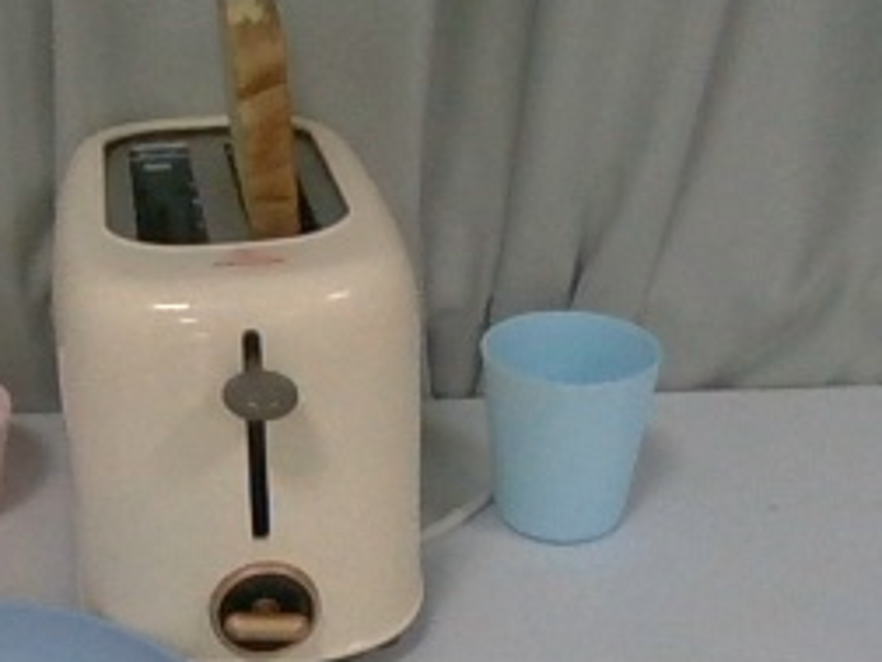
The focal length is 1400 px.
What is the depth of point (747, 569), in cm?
60.1
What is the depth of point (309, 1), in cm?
60.1
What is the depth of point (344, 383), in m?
0.475
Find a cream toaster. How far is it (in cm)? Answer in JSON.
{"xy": [239, 369], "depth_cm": 46.5}
